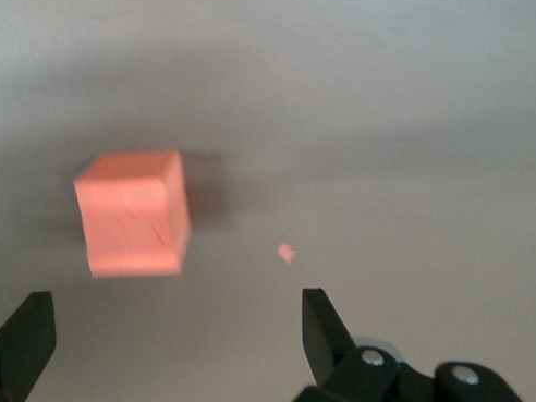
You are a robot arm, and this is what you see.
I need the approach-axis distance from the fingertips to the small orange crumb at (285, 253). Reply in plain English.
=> The gripper's remaining advance to be level with the small orange crumb at (285, 253) is 6.2 inches.
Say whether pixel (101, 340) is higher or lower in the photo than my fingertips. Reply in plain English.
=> Pixel (101, 340) is lower in the photo.
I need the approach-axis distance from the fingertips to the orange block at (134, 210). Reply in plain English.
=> The gripper's remaining advance to be level with the orange block at (134, 210) is 3.7 inches.
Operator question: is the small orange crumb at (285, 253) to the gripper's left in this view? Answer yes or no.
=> No
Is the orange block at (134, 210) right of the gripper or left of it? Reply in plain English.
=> Measured against the claw, the orange block at (134, 210) lies left.
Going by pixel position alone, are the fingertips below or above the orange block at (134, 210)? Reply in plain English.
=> The fingertips appear below the orange block at (134, 210) in the picture.
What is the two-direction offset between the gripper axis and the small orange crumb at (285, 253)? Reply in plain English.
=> Aligning the claw with the small orange crumb at (285, 253) in the tool frame takes 2.9 inches to the right and 1.8 inches down.
